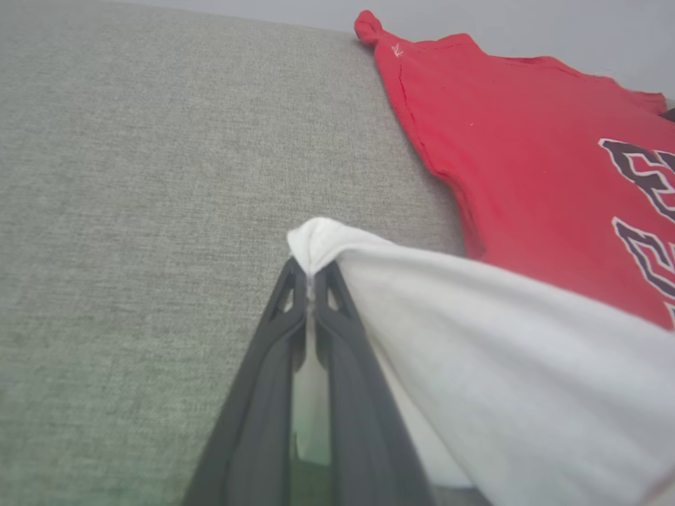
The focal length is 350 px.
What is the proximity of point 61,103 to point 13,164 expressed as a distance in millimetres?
48

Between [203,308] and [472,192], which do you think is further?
[472,192]

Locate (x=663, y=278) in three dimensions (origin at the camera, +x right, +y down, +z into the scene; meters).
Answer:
(0.151, 0.012, 0.158)

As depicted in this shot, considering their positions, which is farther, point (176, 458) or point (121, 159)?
point (121, 159)

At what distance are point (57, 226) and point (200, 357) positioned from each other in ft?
0.245

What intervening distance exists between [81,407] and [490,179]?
0.617 feet

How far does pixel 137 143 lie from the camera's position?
151mm

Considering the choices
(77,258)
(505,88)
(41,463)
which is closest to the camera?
(41,463)

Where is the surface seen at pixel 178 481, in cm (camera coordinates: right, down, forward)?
(-4.1, 5.9, 8.7)

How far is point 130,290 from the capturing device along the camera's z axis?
0.111m

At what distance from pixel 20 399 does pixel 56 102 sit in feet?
0.483

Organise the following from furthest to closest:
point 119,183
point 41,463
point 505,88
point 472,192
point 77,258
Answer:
point 505,88 → point 472,192 → point 119,183 → point 77,258 → point 41,463

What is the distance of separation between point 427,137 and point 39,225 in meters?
0.179

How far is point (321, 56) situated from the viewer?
241 millimetres

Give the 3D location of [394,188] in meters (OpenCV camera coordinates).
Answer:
(0.027, -0.030, 0.161)

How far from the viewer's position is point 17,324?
0.322 ft

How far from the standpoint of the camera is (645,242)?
17.0cm

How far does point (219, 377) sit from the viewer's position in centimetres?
10.2

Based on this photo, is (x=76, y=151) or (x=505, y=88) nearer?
(x=76, y=151)

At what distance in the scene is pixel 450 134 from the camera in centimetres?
19.4

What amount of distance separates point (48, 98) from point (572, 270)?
262 millimetres

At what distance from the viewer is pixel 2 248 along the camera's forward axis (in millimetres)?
110

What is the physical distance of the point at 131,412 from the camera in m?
0.093
